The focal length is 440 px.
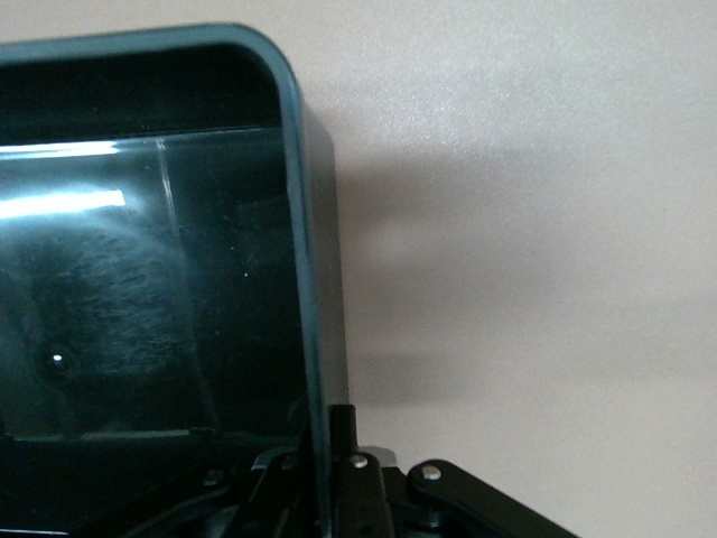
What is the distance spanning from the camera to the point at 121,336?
21.3cm

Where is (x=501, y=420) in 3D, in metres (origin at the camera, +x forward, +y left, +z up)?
(0.214, -0.069, -0.074)

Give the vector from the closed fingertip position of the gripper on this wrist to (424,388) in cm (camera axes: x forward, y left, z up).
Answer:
(5.0, -4.2, 0.2)

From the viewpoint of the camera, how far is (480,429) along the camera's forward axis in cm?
21.7

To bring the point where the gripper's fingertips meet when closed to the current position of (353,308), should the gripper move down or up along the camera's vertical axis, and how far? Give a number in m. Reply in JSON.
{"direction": "up", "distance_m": 0.042}

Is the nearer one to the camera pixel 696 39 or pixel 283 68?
pixel 283 68

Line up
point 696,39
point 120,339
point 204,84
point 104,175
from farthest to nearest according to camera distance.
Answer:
point 120,339 > point 104,175 > point 696,39 > point 204,84

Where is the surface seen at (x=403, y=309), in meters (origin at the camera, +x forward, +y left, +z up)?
(0.204, -0.020, -0.018)

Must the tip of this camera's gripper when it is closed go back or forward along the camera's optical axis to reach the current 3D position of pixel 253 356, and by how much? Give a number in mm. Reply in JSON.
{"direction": "forward", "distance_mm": 47}

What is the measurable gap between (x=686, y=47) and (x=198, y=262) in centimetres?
21.8

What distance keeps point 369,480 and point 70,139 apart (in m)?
0.186

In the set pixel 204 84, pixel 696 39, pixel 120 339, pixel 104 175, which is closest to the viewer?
pixel 204 84

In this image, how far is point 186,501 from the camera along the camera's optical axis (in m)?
0.101

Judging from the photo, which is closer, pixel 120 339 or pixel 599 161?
pixel 599 161

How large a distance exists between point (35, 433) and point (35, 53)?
0.739 ft

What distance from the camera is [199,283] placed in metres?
0.203

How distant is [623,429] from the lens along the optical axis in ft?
0.684

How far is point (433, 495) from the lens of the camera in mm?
101

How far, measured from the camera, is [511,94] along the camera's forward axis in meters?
0.175

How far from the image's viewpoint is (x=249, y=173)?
7.39 inches

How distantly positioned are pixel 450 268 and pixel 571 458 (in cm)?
11.7

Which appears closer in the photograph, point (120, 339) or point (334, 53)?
point (334, 53)

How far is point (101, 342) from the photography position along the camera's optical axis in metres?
0.215

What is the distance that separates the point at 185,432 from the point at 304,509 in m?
0.142

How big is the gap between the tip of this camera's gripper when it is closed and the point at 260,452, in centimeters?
8.0

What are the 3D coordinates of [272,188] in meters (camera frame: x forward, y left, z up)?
(0.189, 0.038, 0.036)

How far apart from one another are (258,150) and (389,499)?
0.467ft
